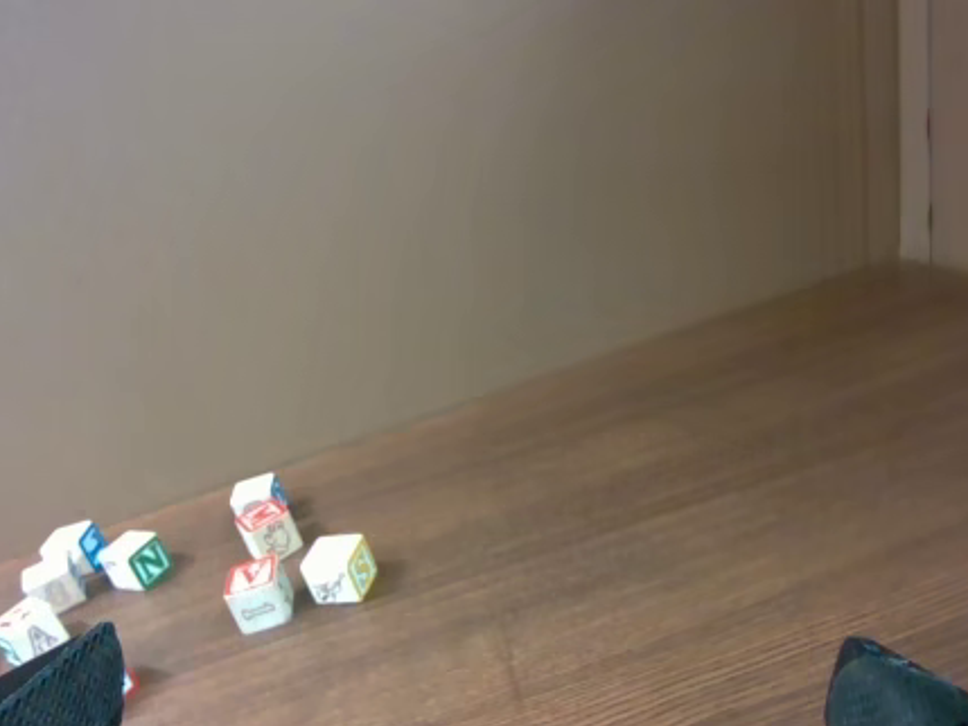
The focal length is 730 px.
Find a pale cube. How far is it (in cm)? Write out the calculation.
Location: (339, 567)
Endpoints: (301, 569), (375, 569)
Span in pixels = 375 - 301 = 74 px
Physical span: about 4.3 cm
Distance from the camera = focal length * physical span / span in pixels = 730 * 4.3 / 74 = 42.4 cm
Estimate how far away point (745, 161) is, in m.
0.626
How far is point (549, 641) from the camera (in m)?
0.365
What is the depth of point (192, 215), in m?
0.547
